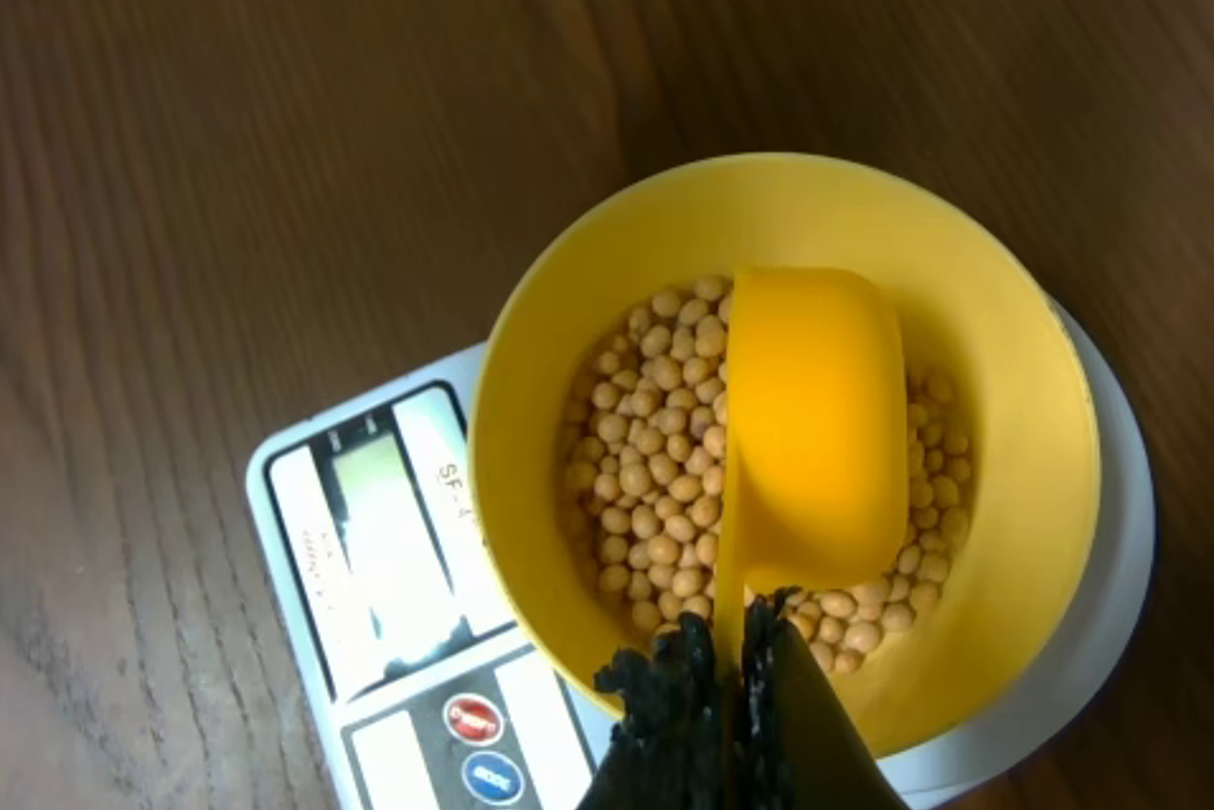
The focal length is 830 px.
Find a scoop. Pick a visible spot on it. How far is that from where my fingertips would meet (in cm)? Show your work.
Where the fingertips would meet: at (704, 704), depth ≈ 9.5 cm
Scoop: at (811, 524), depth ≈ 13.9 cm
Ahead = object depth - fingertip depth = 13.9 - 9.5 = 4.4 cm
Right of the fingertips ≈ 1.8 cm
Down from the fingertips ≈ -1.4 cm
Total distance = √(ahead² + right² + down²) = √(4.4² + 1.8² + (-1.4)²) = 5.0 cm
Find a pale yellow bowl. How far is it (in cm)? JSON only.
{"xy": [791, 212], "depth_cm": 18.0}
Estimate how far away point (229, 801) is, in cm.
21.0
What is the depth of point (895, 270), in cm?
18.3
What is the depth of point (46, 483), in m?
0.230
